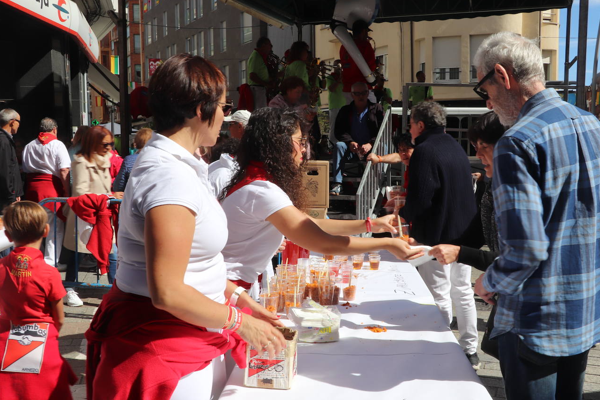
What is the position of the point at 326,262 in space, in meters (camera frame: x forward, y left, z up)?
(3.15, -0.16, -0.37)

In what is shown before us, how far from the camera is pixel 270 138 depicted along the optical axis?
2.63 metres

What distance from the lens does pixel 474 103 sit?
25.8m

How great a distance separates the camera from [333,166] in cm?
818

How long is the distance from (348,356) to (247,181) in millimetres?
914

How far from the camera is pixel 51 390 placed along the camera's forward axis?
2.71 meters

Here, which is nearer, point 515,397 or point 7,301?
point 515,397

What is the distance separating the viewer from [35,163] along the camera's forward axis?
22.7 ft

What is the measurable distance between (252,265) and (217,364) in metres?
0.70

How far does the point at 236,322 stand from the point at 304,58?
7.71m

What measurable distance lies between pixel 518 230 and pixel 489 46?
742mm

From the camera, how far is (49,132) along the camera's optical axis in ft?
23.1

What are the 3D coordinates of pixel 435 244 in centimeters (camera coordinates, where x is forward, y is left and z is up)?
(432, -110, -36)

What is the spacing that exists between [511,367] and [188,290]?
123cm

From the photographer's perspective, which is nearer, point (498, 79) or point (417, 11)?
point (498, 79)

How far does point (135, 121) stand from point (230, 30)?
28147 millimetres

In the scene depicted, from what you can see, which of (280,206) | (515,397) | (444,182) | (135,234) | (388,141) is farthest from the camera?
(388,141)

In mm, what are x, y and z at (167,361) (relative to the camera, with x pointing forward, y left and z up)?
(1588, 396, -483)

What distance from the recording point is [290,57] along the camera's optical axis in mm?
8872

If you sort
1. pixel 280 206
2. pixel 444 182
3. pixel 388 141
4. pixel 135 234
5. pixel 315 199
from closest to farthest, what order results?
1. pixel 135 234
2. pixel 280 206
3. pixel 444 182
4. pixel 315 199
5. pixel 388 141

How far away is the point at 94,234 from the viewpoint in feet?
18.6

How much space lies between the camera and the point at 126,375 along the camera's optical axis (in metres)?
1.58

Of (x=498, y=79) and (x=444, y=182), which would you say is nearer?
(x=498, y=79)
